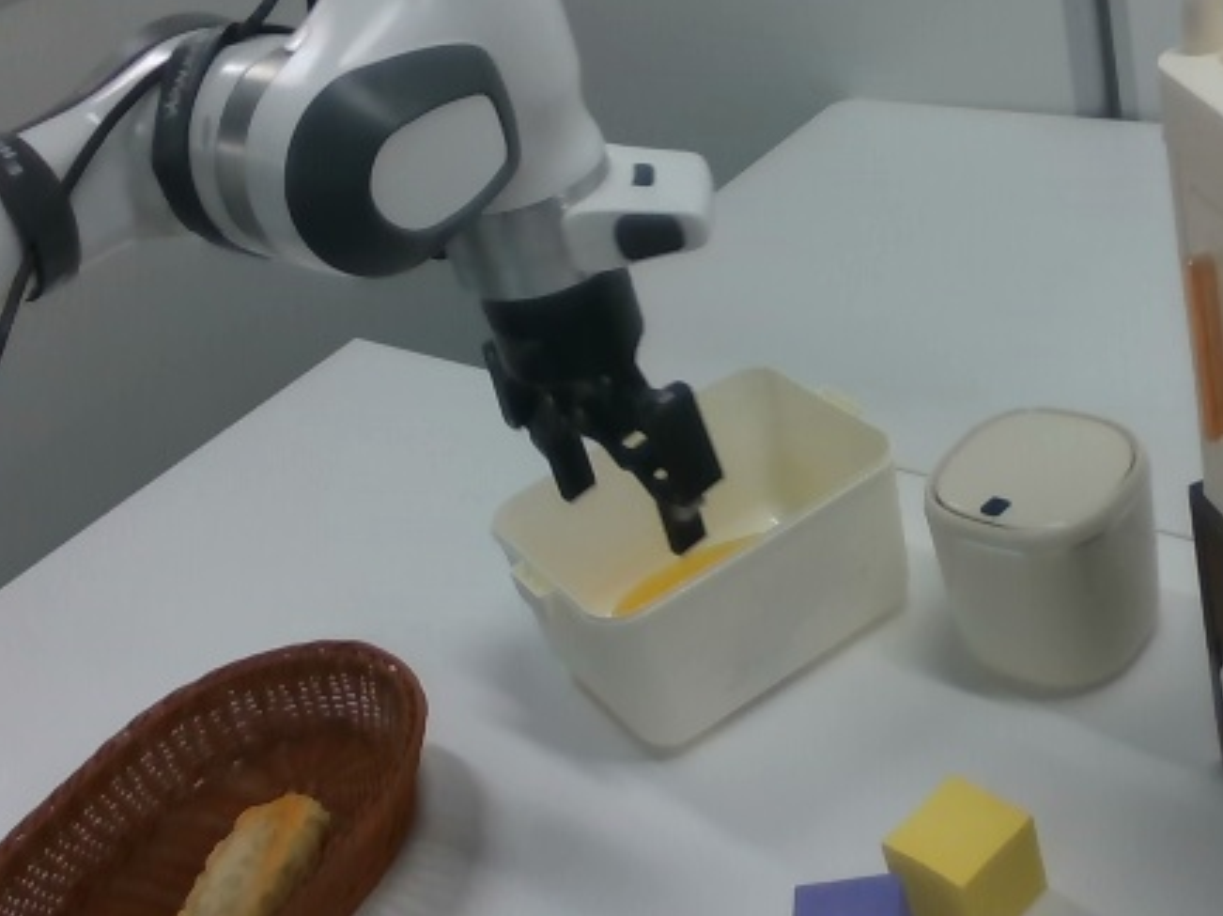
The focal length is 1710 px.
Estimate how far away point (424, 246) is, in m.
0.720
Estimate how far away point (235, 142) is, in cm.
69.8
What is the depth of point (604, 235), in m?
0.796
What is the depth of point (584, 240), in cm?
79.4
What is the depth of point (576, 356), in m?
0.833
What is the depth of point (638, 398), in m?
0.846
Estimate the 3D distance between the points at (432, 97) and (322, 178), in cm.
5.7
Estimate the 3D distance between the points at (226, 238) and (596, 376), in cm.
18.8
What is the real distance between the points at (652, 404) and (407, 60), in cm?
21.2
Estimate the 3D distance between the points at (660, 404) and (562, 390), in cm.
7.4
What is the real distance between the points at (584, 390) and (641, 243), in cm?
10.0
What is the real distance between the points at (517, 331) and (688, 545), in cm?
15.0
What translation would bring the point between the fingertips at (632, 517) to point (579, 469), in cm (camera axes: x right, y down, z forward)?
-3.2, -2.6, 2.1
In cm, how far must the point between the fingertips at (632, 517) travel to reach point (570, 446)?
5.4
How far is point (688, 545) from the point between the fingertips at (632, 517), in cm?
5.6
